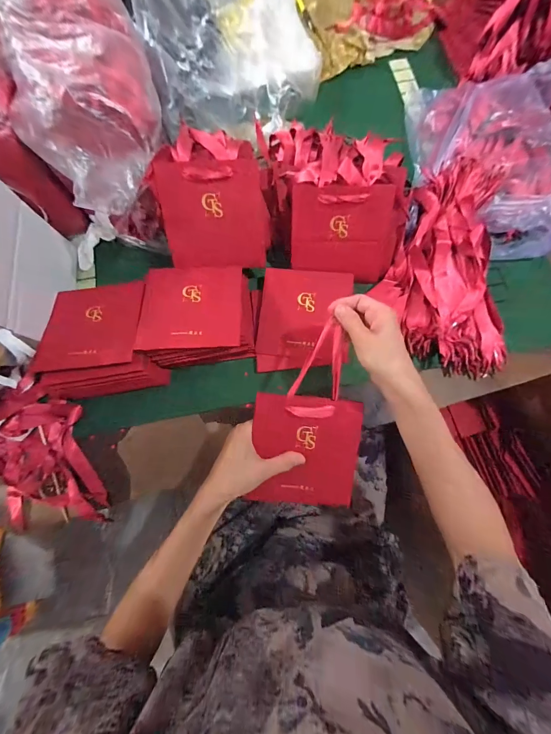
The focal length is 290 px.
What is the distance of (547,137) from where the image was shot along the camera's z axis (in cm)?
44.9

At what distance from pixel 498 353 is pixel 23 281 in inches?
26.52

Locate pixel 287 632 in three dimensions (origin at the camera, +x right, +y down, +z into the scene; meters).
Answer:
(0.012, 0.276, 0.299)

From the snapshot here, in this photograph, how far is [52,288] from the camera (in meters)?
0.438

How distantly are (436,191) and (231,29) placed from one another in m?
0.480

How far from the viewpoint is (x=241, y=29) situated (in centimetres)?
52.6

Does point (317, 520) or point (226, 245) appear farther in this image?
point (317, 520)

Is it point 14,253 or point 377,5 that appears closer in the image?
point 14,253

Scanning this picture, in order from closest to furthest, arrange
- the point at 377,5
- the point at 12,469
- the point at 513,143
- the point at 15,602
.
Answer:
the point at 12,469
the point at 513,143
the point at 377,5
the point at 15,602

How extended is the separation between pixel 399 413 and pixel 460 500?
0.117 meters

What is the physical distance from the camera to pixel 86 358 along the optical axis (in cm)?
38.4

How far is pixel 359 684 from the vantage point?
0.795 ft

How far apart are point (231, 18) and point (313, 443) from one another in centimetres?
75.4

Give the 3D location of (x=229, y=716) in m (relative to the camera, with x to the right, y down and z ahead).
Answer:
(-0.034, 0.261, 0.215)

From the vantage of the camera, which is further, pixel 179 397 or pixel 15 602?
pixel 15 602

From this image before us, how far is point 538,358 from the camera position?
420 millimetres

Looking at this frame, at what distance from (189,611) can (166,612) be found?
127mm

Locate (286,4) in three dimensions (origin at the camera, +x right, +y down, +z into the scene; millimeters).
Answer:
(20, -671, 534)

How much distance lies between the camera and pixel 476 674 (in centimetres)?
23.2

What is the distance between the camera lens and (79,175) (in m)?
0.332

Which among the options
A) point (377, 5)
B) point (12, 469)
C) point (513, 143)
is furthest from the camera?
point (377, 5)

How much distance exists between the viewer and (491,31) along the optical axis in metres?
0.504

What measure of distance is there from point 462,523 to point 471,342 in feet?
0.780
